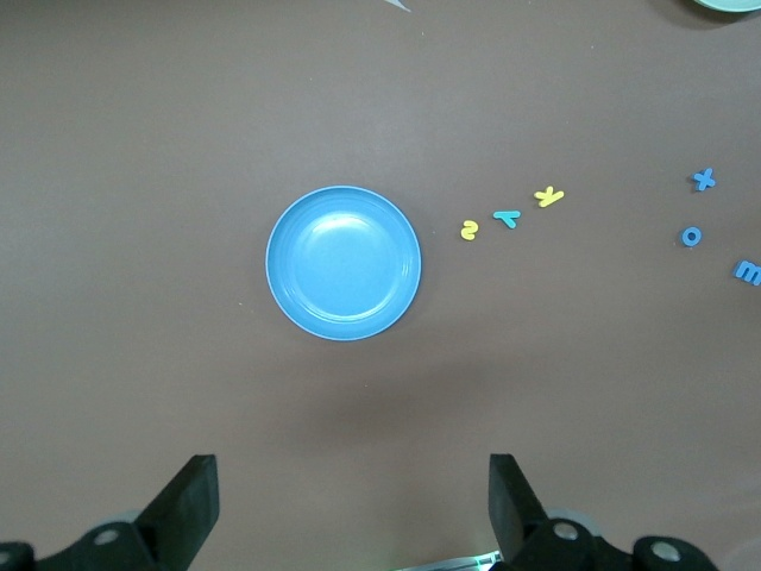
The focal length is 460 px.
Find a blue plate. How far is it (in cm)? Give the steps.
Location: (345, 264)
Edge pixels: (266, 263), (420, 263)
Span in pixels = 420 - 266 = 154 px
Actual span ≈ 19.6 cm
Depth = focal length · actual span / span in pixels = 460 · 19.6 / 154 = 58.5 cm
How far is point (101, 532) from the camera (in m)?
0.10
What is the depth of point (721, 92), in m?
0.58
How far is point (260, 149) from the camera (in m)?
0.59
